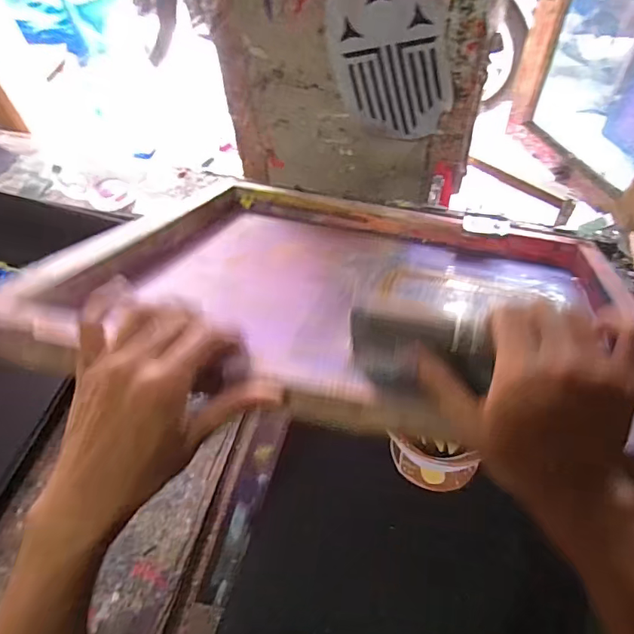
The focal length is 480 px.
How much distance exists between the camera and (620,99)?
1682mm

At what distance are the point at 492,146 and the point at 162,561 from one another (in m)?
1.048

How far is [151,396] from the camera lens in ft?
1.004

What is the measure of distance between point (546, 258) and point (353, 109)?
1.230 feet

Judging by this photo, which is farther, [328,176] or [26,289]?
[328,176]

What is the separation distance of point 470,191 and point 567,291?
475 millimetres

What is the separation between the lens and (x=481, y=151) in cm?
112.8

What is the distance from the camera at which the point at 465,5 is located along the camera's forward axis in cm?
58.7

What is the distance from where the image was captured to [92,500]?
30.4 centimetres

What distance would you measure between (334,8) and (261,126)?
0.758 ft

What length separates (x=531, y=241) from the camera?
0.613 metres

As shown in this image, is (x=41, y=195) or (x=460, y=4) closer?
(x=460, y=4)

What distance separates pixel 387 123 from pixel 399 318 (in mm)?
542

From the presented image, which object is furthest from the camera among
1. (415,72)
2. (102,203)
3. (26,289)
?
(102,203)

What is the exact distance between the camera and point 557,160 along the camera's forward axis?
0.988m

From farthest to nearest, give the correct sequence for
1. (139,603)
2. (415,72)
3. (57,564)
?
(415,72), (139,603), (57,564)

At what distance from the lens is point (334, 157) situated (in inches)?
32.79

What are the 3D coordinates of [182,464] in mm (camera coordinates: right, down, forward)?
(-80, 93, 322)

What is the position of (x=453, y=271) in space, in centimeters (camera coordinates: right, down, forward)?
(18.0, -5.9, 59.8)

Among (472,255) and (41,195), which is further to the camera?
(41,195)

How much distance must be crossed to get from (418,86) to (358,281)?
1.075ft

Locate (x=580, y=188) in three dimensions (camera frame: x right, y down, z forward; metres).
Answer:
(0.567, -0.275, 0.954)

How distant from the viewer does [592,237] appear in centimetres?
65.0
